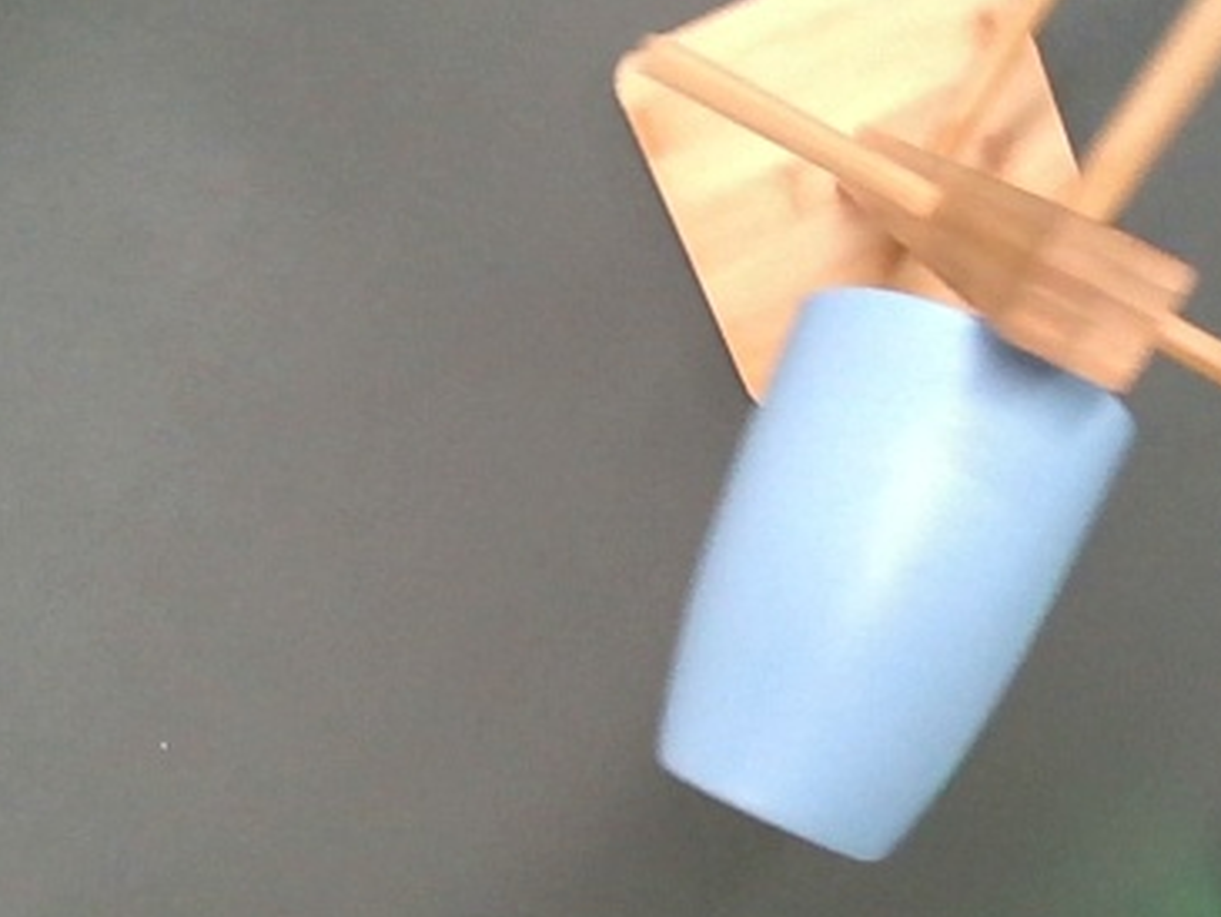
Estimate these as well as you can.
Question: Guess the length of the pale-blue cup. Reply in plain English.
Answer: Around 106 mm long.

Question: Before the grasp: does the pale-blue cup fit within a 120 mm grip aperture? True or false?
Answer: True.

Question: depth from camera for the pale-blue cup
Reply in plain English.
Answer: 249 mm from the camera.

